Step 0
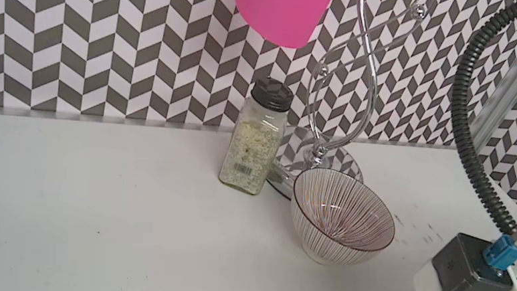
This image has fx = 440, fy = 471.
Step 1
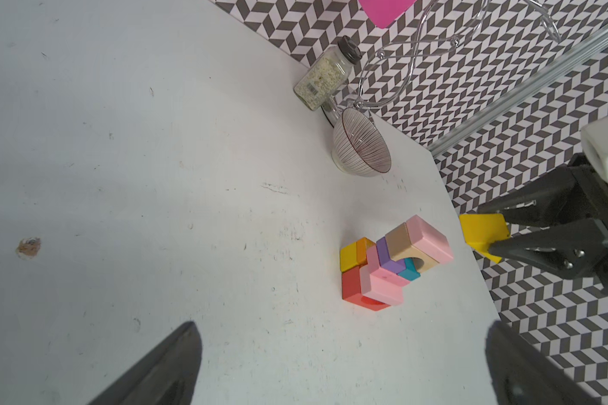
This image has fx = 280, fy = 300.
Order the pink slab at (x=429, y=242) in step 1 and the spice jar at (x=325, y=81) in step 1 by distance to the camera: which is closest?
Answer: the pink slab
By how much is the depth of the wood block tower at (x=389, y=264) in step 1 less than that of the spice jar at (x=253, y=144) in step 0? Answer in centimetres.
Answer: 15.3 cm
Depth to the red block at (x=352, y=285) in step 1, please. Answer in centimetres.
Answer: 33.7 cm
